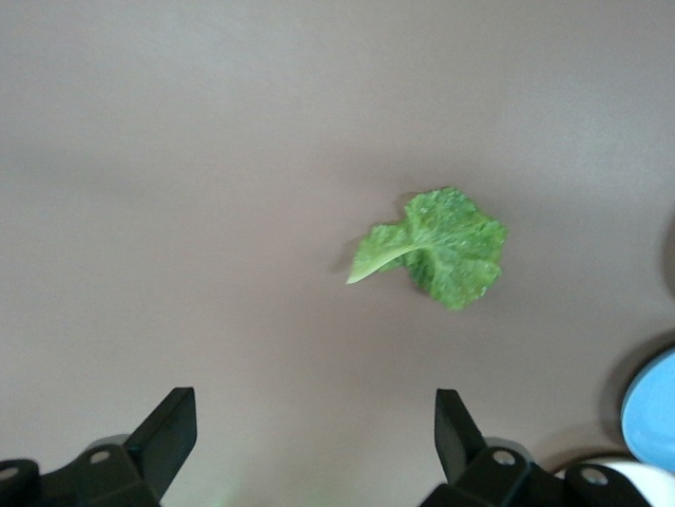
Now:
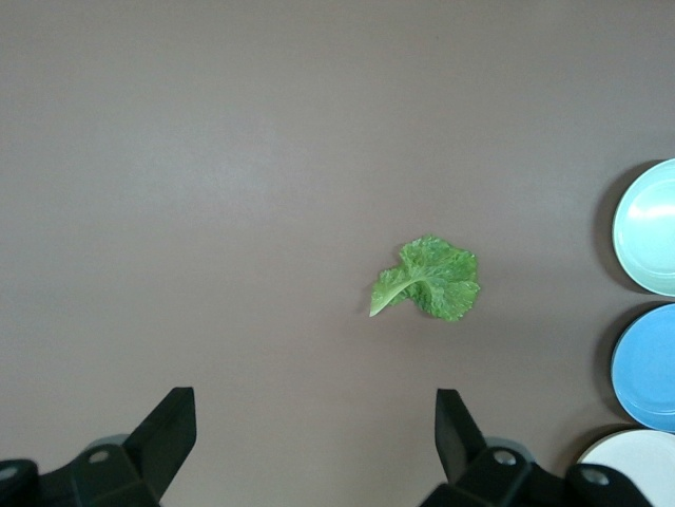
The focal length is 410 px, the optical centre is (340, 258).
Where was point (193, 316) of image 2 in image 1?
[109, 238]
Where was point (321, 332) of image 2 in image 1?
[280, 288]
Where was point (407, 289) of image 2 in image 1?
[405, 256]
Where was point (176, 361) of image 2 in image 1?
[83, 291]
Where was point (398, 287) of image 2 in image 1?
[393, 252]
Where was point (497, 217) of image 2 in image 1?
[550, 181]
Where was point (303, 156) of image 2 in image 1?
[292, 31]
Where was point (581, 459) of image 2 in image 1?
hidden
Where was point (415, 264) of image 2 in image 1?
[422, 225]
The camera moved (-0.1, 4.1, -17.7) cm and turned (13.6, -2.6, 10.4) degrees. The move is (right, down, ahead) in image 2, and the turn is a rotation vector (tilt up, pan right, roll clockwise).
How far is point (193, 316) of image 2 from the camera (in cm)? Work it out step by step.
In image 1: (109, 238)
Lens distortion: small
With the camera's turn undone = (109, 238) rotated by (-13.6, 2.6, -10.4) degrees = (136, 376)
Shift in y = 376 − 316 = 60 px
Pixels from centre = 376 − 258 = 118 px
Depth = (focal length × move down − pixels from centre × move ahead) / shift = (410 × 4.1 − 118 × (-17.7)) / 60 = (1681 − (-2088.6)) / 60 = 3769.6 / 60 = 62.8 cm
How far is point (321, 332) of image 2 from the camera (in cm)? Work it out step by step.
In image 1: (280, 288)
Lens distortion: small
With the camera's turn undone = (280, 288) rotated by (-13.6, 2.6, -10.4) degrees = (312, 398)
Shift in y = 398 − 332 = 66 px
Pixels from centre = 398 − 258 = 140 px
Depth = (focal length × move down − pixels from centre × move ahead) / shift = (410 × 4.1 − 140 × (-17.7)) / 66 = (1681 − (-2478)) / 66 = 4159 / 66 = 63.0 cm
